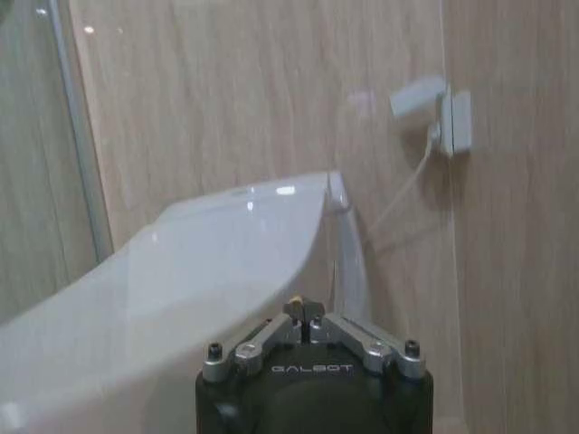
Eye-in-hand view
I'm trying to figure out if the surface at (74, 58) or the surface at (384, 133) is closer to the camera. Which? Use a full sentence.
From the camera's viewpoint, the closer of the surface at (74, 58) and the surface at (384, 133) is the surface at (384, 133).
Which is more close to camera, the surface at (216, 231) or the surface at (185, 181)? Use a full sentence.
In the depth comparison of the surface at (216, 231) and the surface at (185, 181), the closer one is the surface at (216, 231).
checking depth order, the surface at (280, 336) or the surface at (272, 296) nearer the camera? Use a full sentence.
In the comparison between the surface at (280, 336) and the surface at (272, 296), the closer to the camera is the surface at (280, 336).
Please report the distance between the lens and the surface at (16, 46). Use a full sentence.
As far as I can tell, the surface at (16, 46) is 0.820 metres from the camera.
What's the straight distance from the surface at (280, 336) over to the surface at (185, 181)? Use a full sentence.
Between the surface at (280, 336) and the surface at (185, 181), the distance is 0.836 metres.
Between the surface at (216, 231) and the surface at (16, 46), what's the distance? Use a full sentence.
The surface at (216, 231) and the surface at (16, 46) sit about 0.793 metres from each other.
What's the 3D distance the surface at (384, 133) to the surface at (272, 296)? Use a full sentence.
Taking depth into account, the surface at (384, 133) and the surface at (272, 296) are 0.576 metres apart.
